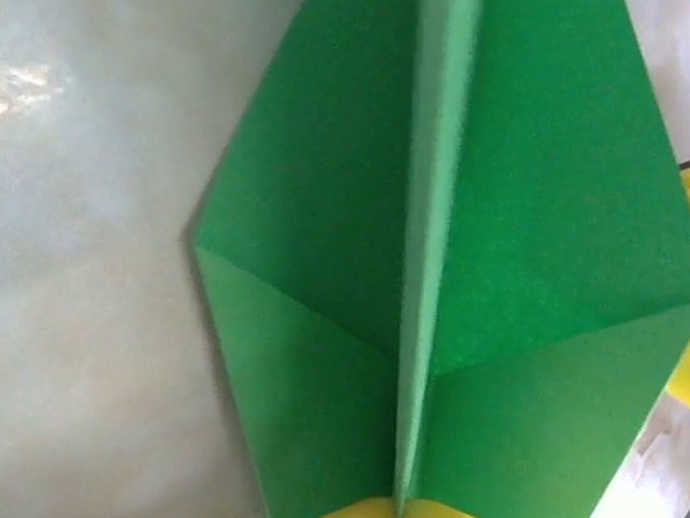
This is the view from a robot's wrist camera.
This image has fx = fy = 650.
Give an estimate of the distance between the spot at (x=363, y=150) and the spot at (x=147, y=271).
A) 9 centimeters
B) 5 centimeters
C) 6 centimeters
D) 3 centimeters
D)
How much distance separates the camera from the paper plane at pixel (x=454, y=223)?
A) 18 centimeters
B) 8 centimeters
B)
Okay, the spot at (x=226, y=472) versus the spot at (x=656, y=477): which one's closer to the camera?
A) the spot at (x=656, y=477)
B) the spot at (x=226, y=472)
B)
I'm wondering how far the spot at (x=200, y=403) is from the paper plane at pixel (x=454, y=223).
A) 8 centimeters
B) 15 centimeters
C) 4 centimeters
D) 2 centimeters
C)
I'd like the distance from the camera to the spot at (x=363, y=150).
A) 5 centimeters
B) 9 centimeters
B)
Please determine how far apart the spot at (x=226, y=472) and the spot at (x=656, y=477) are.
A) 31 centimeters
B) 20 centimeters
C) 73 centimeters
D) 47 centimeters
B)
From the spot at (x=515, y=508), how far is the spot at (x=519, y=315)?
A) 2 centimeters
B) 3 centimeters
B)
